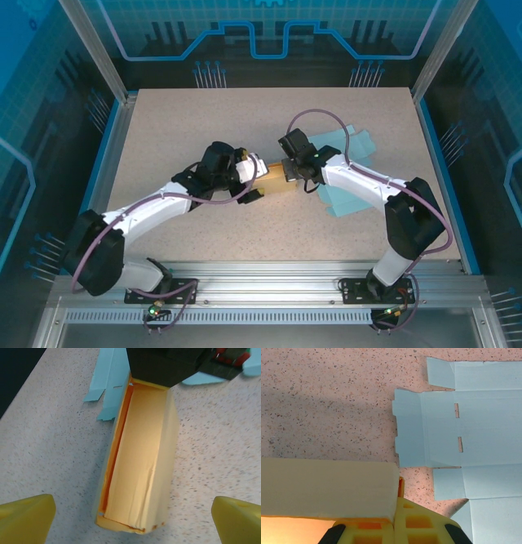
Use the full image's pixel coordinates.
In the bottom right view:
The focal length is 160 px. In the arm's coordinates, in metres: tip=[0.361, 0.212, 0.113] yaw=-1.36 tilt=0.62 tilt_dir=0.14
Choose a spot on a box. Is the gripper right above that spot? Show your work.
Box: pixel (326, 489)
Going straight down, the gripper lands at: (389, 489)
Gap right in the picture: about -0.033 m
Gap up in the picture: about 0.012 m
Picture right, in the arm's axes = (cos(yaw), sin(yaw)) = (cos(-1.36), sin(-1.36)) = (0.209, -0.978)
Picture up, in the arm's axes = (-sin(yaw), cos(yaw)) = (0.978, 0.209)
Move = gap right * picture right + gap up * picture up = -0.033 * (0.209, -0.978) + 0.012 * (0.978, 0.209) = (0.005, 0.035) m
Goal = tip + move = (0.361, 0.212) + (0.005, 0.035) = (0.366, 0.247) m
Length of the move = sqrt(0.005^2 + 0.035^2) = 0.035 m
Lined up (within 0.02 m)? 0.035 >= 0.02, so no
